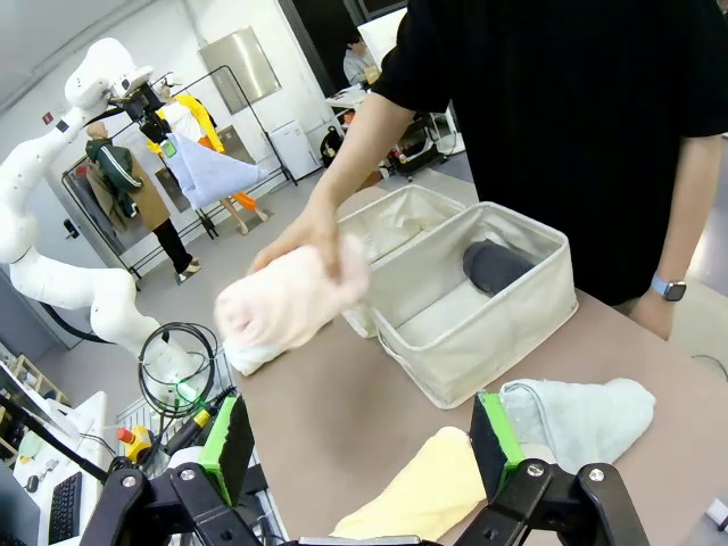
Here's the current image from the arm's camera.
The distance between the camera and the yellow towel near <421, 490> comes out to 43.1 cm.
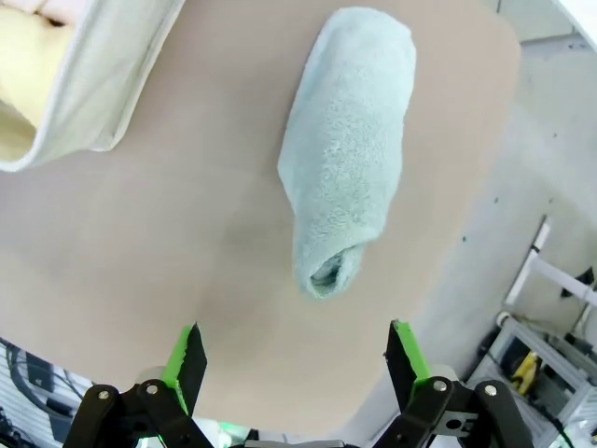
The distance between the camera and the pale grey-green cone towel near <346, 150> comes out to 17.4 cm.
